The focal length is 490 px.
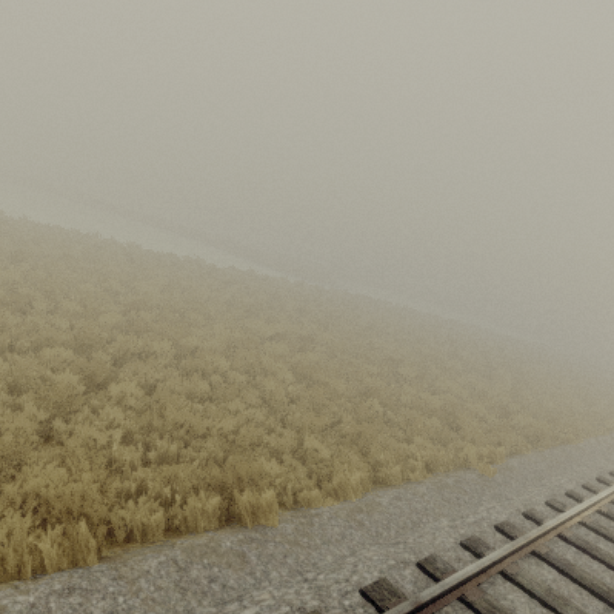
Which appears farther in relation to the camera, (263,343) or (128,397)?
(263,343)

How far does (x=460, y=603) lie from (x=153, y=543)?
133 inches

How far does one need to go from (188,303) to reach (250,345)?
12.9 feet

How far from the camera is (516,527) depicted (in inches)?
303

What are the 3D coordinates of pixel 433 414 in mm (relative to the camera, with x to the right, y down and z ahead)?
(3319, 2829, 13436)

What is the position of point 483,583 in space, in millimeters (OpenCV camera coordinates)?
(2053, 3221, 6069)

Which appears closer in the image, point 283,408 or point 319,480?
point 319,480

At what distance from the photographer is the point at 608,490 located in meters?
10.2

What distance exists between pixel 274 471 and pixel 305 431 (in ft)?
7.25

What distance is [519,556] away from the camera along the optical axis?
6.81 m

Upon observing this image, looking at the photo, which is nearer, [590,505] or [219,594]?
[219,594]

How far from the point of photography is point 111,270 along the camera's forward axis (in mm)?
18901

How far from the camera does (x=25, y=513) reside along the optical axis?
523 centimetres

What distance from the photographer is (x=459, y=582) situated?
5.51 meters

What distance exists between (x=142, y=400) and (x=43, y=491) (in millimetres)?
3481

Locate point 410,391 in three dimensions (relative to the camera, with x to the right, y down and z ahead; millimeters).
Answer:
(3091, 2533, 15273)

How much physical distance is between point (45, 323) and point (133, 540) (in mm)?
7825

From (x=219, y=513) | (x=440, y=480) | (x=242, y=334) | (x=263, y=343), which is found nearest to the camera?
(x=219, y=513)

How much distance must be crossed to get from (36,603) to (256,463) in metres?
3.82

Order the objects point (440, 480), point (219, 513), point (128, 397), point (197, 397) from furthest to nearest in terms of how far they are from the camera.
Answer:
point (197, 397), point (440, 480), point (128, 397), point (219, 513)
